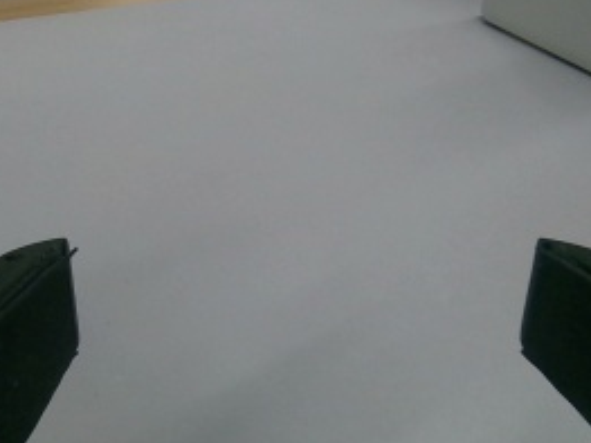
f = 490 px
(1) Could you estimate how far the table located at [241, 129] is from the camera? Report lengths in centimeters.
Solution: 26.4 cm
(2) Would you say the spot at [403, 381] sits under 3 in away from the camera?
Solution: No
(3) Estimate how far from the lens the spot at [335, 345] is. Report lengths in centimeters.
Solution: 17.6 cm
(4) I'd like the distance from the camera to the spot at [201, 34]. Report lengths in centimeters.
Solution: 33.9 cm
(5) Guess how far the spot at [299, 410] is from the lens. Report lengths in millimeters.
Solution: 156 mm
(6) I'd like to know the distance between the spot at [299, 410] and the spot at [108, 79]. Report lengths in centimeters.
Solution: 22.1 cm
